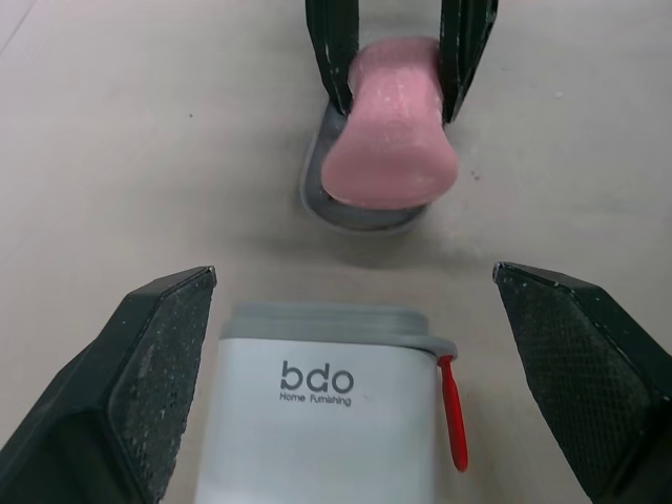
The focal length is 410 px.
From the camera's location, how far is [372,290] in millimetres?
157

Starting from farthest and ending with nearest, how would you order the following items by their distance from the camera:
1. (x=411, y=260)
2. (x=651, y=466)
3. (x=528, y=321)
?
(x=411, y=260)
(x=528, y=321)
(x=651, y=466)

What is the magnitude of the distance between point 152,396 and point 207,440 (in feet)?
0.176

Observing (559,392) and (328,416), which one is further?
(328,416)

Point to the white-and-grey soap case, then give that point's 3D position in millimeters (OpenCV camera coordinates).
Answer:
[327,399], at (-3, 38, 107)

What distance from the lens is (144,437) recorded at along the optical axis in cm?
6.3

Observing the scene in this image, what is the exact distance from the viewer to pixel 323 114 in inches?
7.37

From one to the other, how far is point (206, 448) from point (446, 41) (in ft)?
0.489

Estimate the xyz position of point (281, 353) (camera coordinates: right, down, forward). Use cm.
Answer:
(-1.5, 2.8, 11.4)

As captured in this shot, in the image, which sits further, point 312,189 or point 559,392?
point 312,189

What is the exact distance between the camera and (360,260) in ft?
0.531

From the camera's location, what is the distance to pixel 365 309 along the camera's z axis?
117 mm

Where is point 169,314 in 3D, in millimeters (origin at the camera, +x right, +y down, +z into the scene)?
(-30, 11, 75)

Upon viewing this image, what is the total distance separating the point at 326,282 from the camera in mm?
160

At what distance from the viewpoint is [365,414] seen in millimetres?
105

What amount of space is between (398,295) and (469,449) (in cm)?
5.7

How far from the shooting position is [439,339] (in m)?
0.114

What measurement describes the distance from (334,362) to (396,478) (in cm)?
3.1
